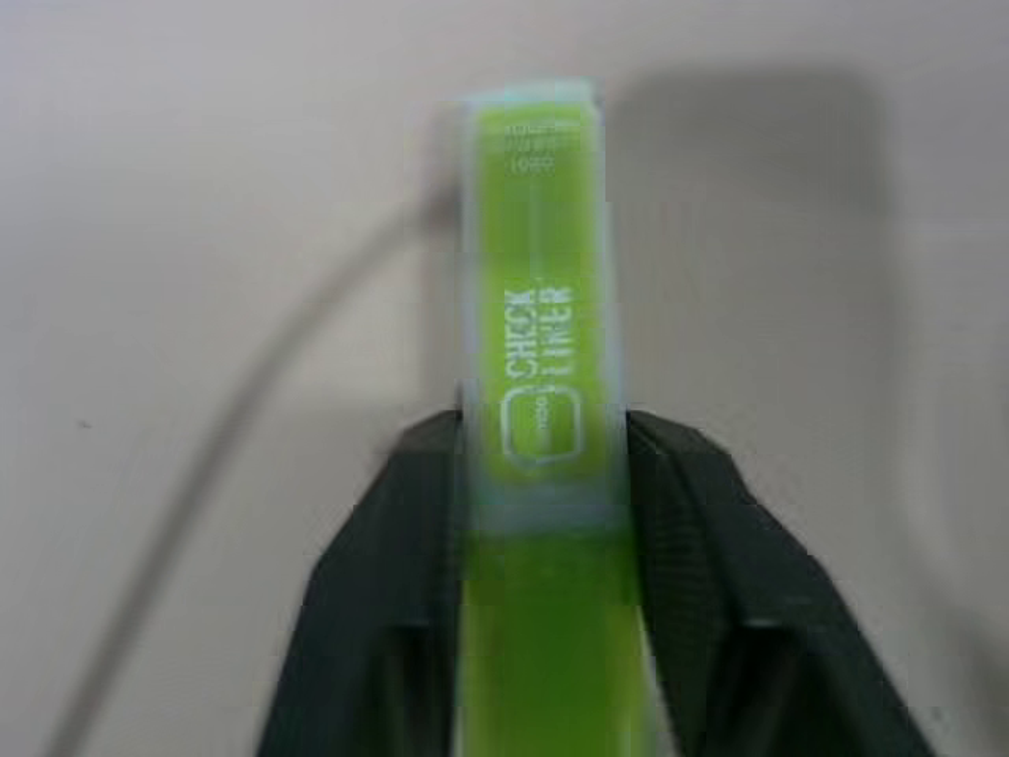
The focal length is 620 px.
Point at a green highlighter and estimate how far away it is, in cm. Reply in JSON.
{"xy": [552, 685], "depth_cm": 8.8}
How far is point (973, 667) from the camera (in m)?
0.09
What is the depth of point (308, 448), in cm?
11.1
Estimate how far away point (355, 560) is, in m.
0.07
